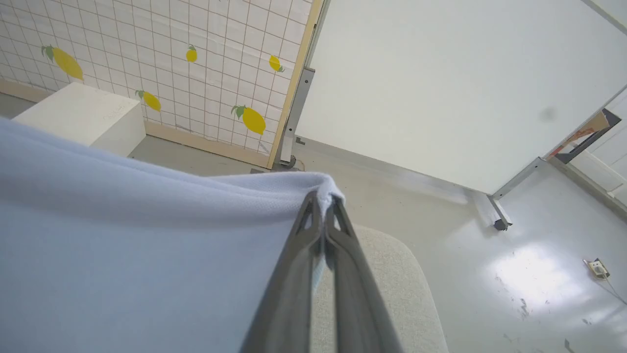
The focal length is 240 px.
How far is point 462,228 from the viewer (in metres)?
1.191

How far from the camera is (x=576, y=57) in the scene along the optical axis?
0.811 meters

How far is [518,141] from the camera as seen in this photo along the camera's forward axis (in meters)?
1.072

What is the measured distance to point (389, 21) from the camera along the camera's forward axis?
772mm

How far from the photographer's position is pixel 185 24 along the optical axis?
631 millimetres

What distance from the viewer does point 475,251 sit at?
1.105 m

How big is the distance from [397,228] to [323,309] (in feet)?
2.700

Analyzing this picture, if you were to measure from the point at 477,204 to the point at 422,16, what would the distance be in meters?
1.101

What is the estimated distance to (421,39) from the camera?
0.805m

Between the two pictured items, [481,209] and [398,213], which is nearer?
[398,213]

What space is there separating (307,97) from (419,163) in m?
0.634

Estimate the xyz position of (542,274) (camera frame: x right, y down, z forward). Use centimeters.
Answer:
(111.6, 48.4, 112.5)

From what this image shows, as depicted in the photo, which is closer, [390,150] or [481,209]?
[390,150]

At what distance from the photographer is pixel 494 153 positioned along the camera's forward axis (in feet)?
3.686

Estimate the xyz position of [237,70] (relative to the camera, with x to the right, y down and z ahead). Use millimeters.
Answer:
(-226, -313, 716)

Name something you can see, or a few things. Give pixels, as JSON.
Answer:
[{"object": "shirt", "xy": [123, 255]}]

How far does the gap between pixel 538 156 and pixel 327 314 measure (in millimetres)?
1363

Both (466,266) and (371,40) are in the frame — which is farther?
(466,266)
